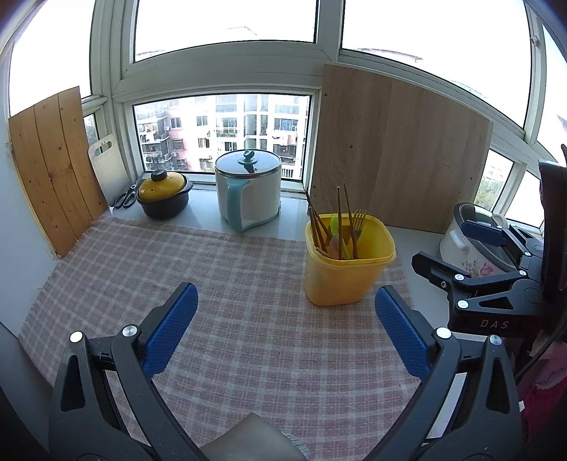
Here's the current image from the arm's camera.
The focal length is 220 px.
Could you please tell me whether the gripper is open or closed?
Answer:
The gripper is open.
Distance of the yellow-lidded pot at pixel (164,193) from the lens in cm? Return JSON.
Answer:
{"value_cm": 52.0}
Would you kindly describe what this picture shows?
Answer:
A robot gripper with blue pads faces a checked cloth on a counter by large windows, with a yellow container of utensils, a lidded dark pot, wooden boards and kitchen appliances around it.
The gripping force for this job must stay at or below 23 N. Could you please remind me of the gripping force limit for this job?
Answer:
The gripping force limit is 23 N.
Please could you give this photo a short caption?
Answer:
Robot gripper above a kitchen counter by the window
